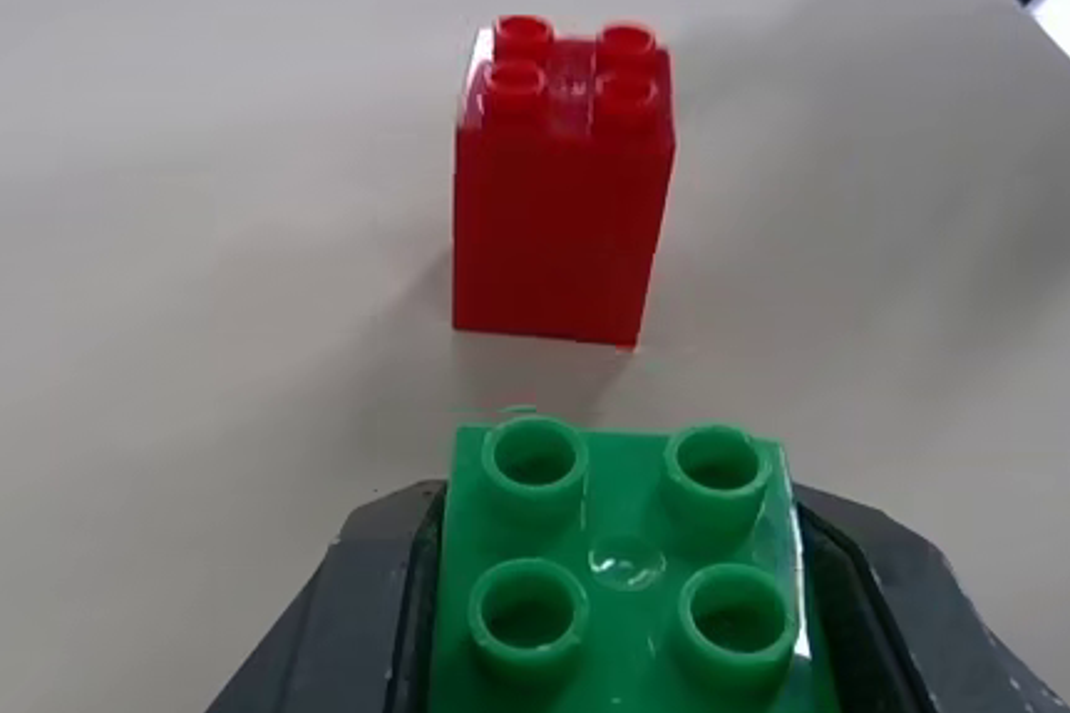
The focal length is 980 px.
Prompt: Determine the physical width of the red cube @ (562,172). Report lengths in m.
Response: Around 0.032 metres.

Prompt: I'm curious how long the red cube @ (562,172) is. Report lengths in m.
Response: Around 0.049 metres.

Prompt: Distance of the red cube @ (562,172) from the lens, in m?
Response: Around 0.147 metres.

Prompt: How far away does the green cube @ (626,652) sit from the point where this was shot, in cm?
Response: Around 7.5 centimetres.

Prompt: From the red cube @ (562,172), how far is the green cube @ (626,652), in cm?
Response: Around 9.2 centimetres.

